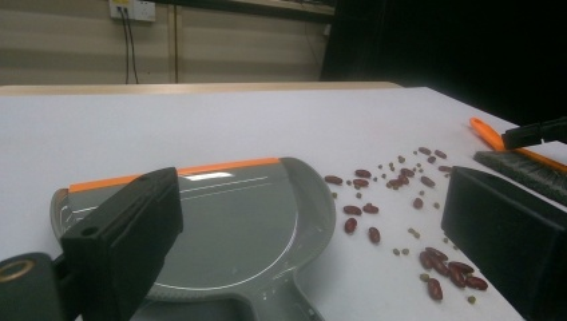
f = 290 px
the spot at pixel column 528, row 68 z distance from camera: 79.9 centimetres.
closer one (the spot at pixel column 169, row 179, the spot at pixel column 228, row 36): The spot at pixel column 169, row 179.
the spot at pixel column 440, row 250 z-depth: 22.6 centimetres.
more remote of the spot at pixel column 359, row 95 and the spot at pixel column 265, row 56: The spot at pixel column 265, row 56.
the spot at pixel column 379, row 92 camera distance: 58.5 centimetres.
